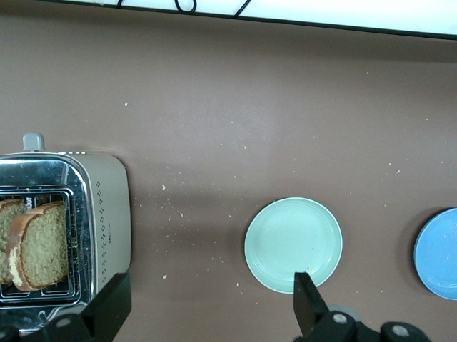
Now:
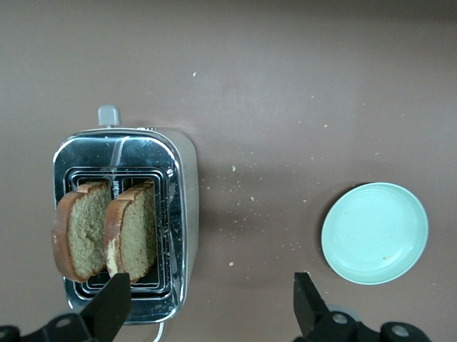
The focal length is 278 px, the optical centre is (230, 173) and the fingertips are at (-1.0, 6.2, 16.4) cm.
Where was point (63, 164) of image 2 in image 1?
out of view
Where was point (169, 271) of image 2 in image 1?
[78, 279]
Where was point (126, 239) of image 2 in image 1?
[31, 248]
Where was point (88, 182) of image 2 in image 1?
[7, 199]
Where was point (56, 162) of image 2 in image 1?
out of view
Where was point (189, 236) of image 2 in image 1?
[103, 246]
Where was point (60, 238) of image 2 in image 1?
out of view
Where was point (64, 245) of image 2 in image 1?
out of view
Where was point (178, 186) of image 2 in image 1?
[84, 201]
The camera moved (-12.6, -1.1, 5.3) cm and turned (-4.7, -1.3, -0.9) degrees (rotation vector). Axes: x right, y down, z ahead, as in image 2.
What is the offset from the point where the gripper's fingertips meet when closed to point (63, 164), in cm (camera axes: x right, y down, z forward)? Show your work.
In image 1: out of view, so can't triangulate
Estimated depth: about 31.3 cm
Right of the camera: about -19.1 cm
Down from the camera: about -1.0 cm
From the fingertips = (right, down, depth) - fingertips = (-19.1, -1.0, 31.3) - (-1.0, 6.2, 16.4) = (-18.1, -7.2, 14.9) cm
Would closing now pinch that exact spot? no
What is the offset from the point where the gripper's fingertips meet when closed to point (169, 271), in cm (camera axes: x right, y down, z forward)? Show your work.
In image 1: (78, 279)
Lens distortion: small
With the camera's turn undone = (78, 279) rotated by (4.7, 1.3, 0.9) degrees = (89, 250)
Disparity in x = 89 - 169 = -80 px
Pixels from centre = 89 - 230 = -141 px
Depth = (focal length * move right - pixels from centre * move ahead) / disparity = (278 * (-12.6) - (-141) * 5.3) / (-80) = (-3502.8 - (-747.3)) / (-80) = -2755.5 / (-80) = 34.4 cm
Right of the camera = (x - centre x) * depth / focal length = (169 - 230) * 34.4 / 278 = -7.5 cm
Down from the camera = (y - centre y) * depth / focal length = (271 - 173) * 34.4 / 278 = 12.1 cm
From the fingertips = (right, down, depth) - fingertips = (-7.5, 12.1, 34.4) - (-1.0, 6.2, 16.4) = (-6.5, 5.9, 18.0) cm
Would closing now pinch that exact spot? no
